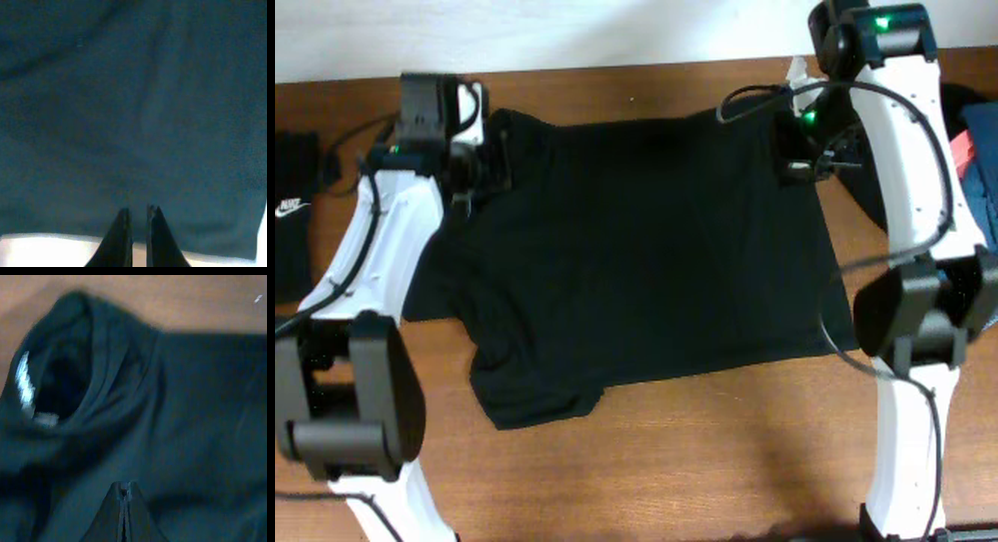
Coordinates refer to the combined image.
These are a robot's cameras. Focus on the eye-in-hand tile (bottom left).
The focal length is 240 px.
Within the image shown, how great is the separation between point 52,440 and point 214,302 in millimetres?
222

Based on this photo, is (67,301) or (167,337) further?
(167,337)

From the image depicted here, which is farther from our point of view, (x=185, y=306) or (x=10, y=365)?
(x=185, y=306)

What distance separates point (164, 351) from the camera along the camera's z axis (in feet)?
0.789

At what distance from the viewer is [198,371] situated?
0.246 meters

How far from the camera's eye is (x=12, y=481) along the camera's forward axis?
18.8 centimetres

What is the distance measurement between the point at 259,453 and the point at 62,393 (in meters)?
0.203

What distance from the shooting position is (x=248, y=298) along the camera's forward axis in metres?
0.276

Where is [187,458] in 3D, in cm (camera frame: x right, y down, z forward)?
(5.1, 4.7, 22.9)

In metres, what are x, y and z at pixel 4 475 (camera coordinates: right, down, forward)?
(-0.103, 0.054, 0.188)

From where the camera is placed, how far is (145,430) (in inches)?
8.64

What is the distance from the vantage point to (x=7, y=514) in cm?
17.8

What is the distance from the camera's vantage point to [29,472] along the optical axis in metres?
0.193

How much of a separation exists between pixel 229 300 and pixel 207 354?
72 millimetres

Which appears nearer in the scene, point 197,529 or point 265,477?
point 197,529

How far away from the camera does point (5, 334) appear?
20.9cm

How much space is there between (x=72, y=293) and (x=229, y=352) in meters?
0.170

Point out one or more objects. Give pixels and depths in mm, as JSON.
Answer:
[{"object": "white label", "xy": [23, 382], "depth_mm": 190}, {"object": "open collar", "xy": [74, 371], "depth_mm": 209}]
